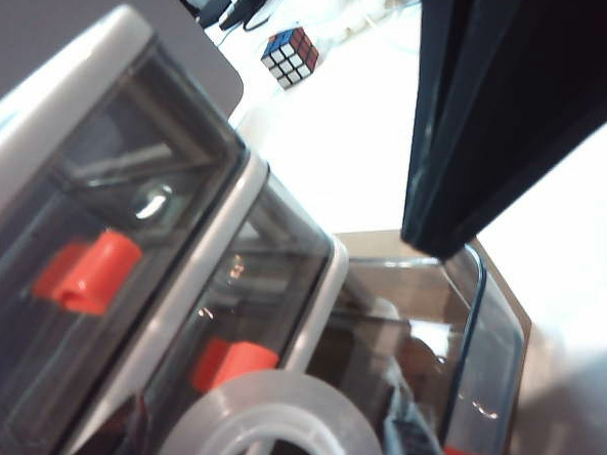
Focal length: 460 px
[request] Say the depth of pixel (x=35, y=416). Give it in inches. Number only.
[reply] 4
[request] Camera distance of pixel (x=176, y=405) (inches)? Number only.
[reply] 5
[request] Pixel (x=429, y=290) — depth (inches)? Number only.
[reply] 8
[request] Compare pixel (x=235, y=259) with pixel (x=295, y=399): which one is closer to the camera?
[reply] pixel (x=295, y=399)
[request] Is it the case that pixel (x=471, y=36) lies farther from the camera than pixel (x=194, y=67)? Answer yes or no.
[reply] no
[request] Could you work out the distance between pixel (x=235, y=259) and pixel (x=35, y=416) (inches)? Number only.
[reply] 3
